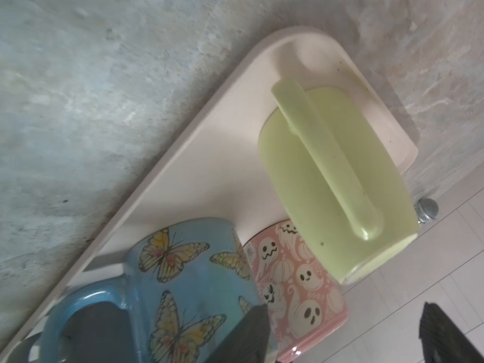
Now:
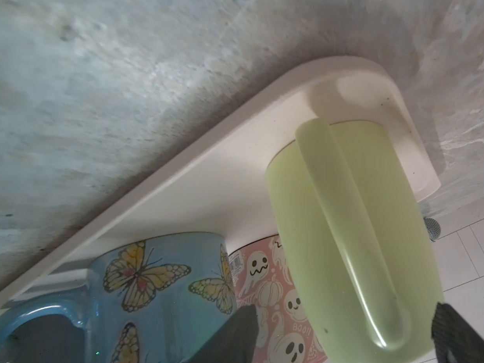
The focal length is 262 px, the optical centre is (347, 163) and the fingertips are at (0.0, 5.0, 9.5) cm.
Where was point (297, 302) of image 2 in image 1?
[308, 274]
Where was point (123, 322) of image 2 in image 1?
[160, 291]
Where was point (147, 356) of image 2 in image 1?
[184, 312]
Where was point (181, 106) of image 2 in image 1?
[185, 86]
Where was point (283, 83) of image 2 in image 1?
[254, 52]
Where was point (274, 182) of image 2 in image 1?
[264, 146]
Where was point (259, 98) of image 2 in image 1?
[238, 68]
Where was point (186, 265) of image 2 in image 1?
[205, 242]
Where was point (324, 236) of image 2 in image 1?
[314, 181]
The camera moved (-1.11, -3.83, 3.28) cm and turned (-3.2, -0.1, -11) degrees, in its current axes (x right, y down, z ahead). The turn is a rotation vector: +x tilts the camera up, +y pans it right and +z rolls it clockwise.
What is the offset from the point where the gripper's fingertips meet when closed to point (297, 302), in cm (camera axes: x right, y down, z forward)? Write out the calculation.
In image 1: (308, 274)
Lens distortion: small
With the camera's turn undone = (308, 274) rotated by (3.2, 0.1, 11) degrees = (291, 248)
Parallax in y = 248 - 302 = -54 px
Pixels from centre = 248 - 163 = 85 px
Depth = (focal length * move down - pixels from centre * move ahead) / parallax = (262 * (-3.83) - 85 * 3.28) / (-54) = (-1003.46 - 278.8) / (-54) = -1282.26 / (-54) = 23.7 cm
Right of the camera ~ -4.6 cm
Down from the camera ~ 11.7 cm
From the fingertips = (right, down, depth) - fingertips = (-4.6, 11.7, 23.7) - (0.0, 5.0, 9.5) = (-4.6, 6.7, 14.2) cm
Between the fingers? no
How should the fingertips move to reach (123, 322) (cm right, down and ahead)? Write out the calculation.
In image 1: (160, 291)
Lens distortion: small
With the camera's turn undone = (160, 291) rotated by (3.2, 0.1, 11) degrees = (146, 237)
Parallax in y = 237 - 322 = -85 px
Pixels from centre = 237 - 163 = 74 px
Depth = (focal length * move down - pixels from centre * move ahead) / parallax = (262 * (-3.83) - 74 * 3.28) / (-85) = (-1003.46 - 242.72) / (-85) = -1246.18 / (-85) = 14.7 cm
Right of the camera ~ -12.6 cm
Down from the camera ~ 8.3 cm
From the fingertips = (right, down, depth) - fingertips = (-12.6, 8.3, 14.7) - (0.0, 5.0, 9.5) = (-12.6, 3.3, 5.2) cm
Between the fingers? no
